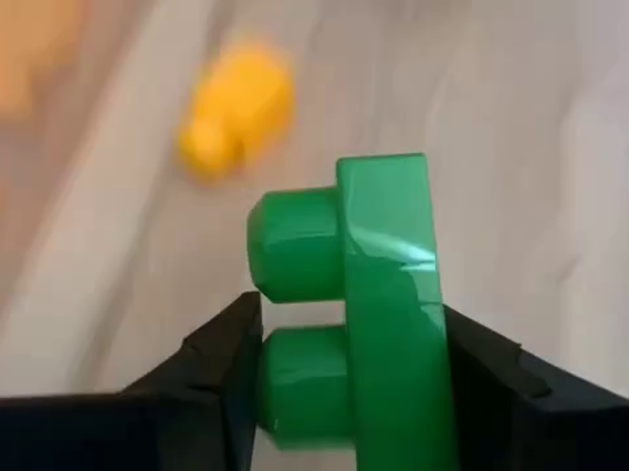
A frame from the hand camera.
Is the distance from the camera to the green studded block at (359, 295) greater than the distance to the spot at pixel (262, 35)? -> no
Report the depth value at the spot at pixel (574, 385). (Unit: centimeters) Tell me briefly. -> Depth: 6.4 centimetres.
Between the spot at pixel (395, 66) and the spot at pixel (80, 373), what's closest to the camera? Tell me briefly. -> Looks like the spot at pixel (80, 373).
ok so the spot at pixel (269, 402) and the spot at pixel (144, 144), which one is further away from the camera in this shot
Answer in a sentence. -> The spot at pixel (144, 144) is farther.
is the spot at pixel (218, 55) further away than 9 centimetres from cam -> yes
